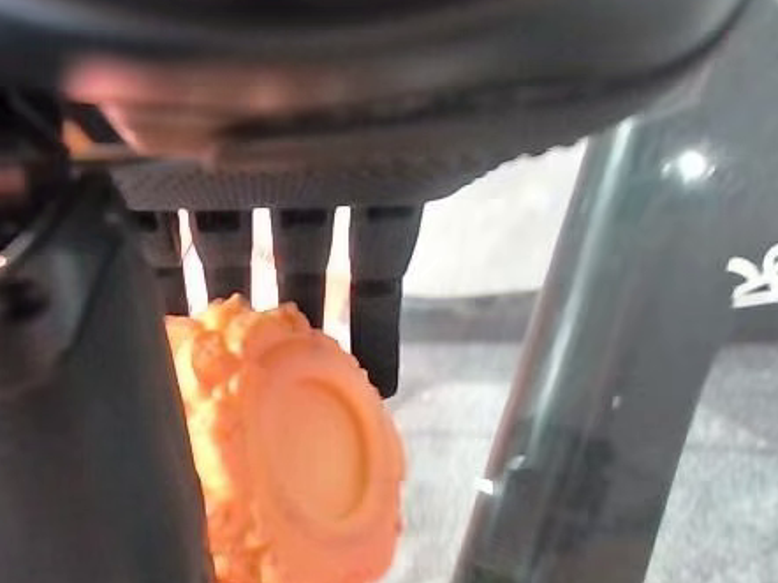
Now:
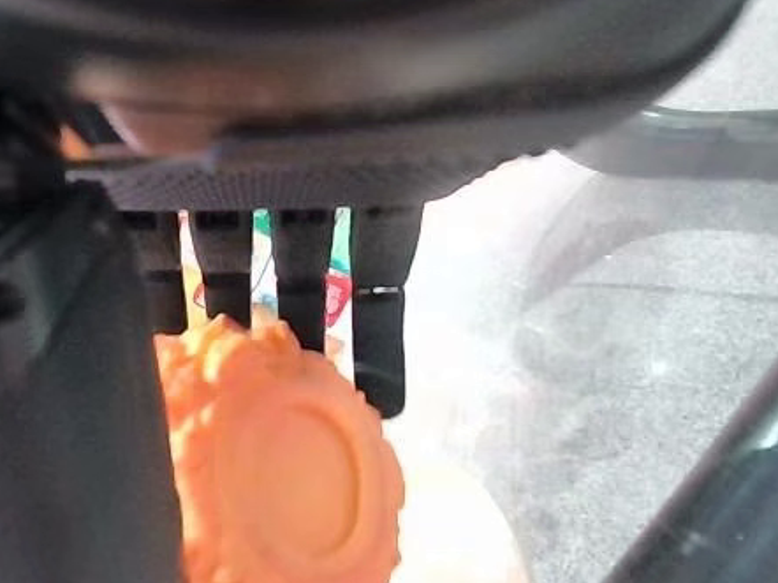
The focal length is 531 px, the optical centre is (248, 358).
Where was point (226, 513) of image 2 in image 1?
moved
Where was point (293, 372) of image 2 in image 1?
moved
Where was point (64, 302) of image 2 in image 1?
on the gripper
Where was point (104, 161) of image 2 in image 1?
on the gripper
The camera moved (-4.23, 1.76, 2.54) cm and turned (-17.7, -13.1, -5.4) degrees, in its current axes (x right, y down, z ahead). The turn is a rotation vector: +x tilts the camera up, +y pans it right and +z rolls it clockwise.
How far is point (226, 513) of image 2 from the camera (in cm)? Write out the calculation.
Same point in image 1: it moved, so can't triangulate
Depth by eye ≈ 9.3 cm
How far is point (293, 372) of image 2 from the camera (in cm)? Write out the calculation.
Same point in image 1: it moved, so can't triangulate
Depth by eye ≈ 11.4 cm
